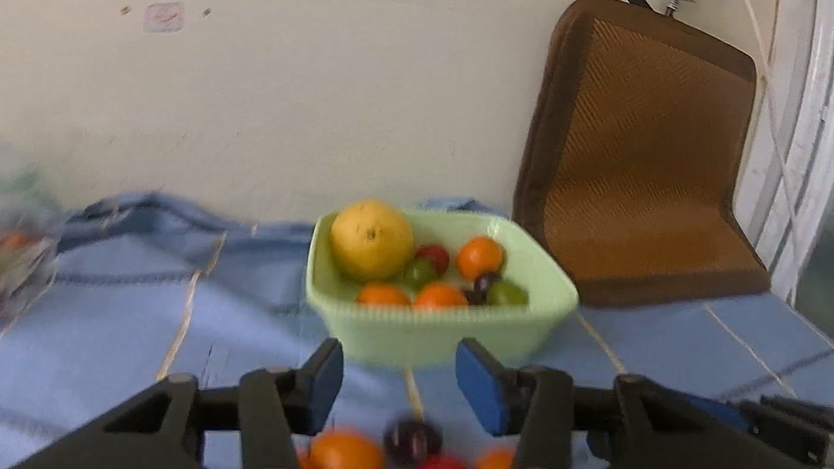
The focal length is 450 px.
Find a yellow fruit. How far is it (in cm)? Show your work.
Pixel: (370, 235)
Endpoints: (332, 248), (411, 232)
Apparent size = sqrt((411 - 332)^2 + (248 - 232)^2) = 81 px
Real size: about 6.3 cm
Depth = focal length * real size / apparent size = 450 * 6.3 / 81 = 35.0 cm
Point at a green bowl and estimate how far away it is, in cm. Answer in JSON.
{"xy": [400, 337], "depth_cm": 25.0}
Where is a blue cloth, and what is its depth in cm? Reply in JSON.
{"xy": [102, 332], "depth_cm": 25.6}
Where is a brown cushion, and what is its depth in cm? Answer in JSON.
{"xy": [645, 103], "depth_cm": 40.5}
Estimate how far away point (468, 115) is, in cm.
40.4
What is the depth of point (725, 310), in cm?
36.3
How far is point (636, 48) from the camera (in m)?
0.370
